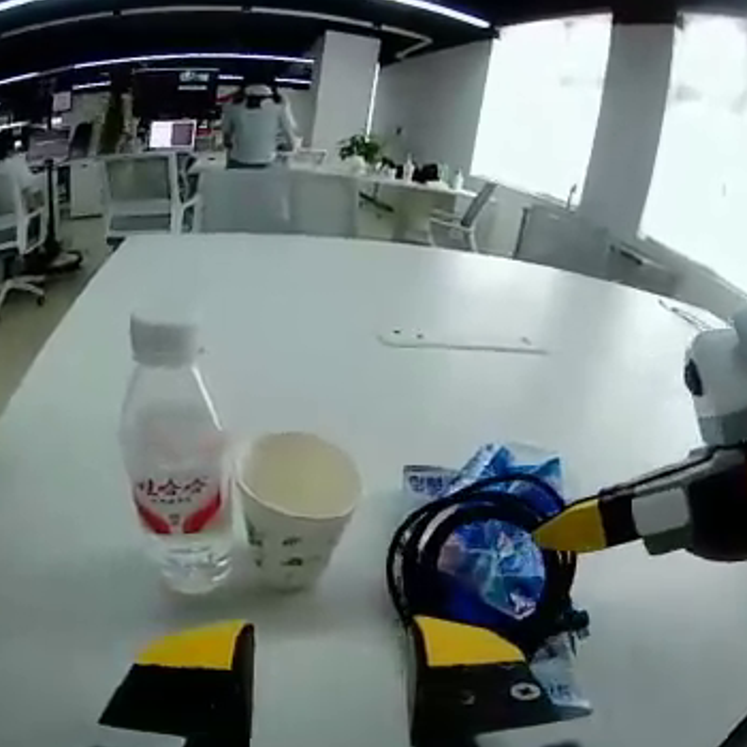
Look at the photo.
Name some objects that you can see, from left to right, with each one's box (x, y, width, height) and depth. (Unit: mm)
1. white office chair: [100, 152, 98, 87], 2165 mm
2. clear plastic water bottle: [120, 314, 113, 281], 191 mm
3. computer monitor: [149, 120, 47, 29], 2682 mm
4. white office chair: [196, 169, 96, 66], 1074 mm
5. white paper cup: [237, 431, 126, 160], 273 mm
6. white office chair: [288, 169, 71, 70], 1139 mm
7. green potted plant: [339, 134, 43, 35], 3092 mm
8. coiled black cable: [386, 474, 203, 183], 262 mm
9. blue plastic packet: [406, 442, 155, 188], 270 mm
10. white office chair: [429, 181, 68, 71], 2879 mm
11. white office chair: [514, 205, 96, 75], 2012 mm

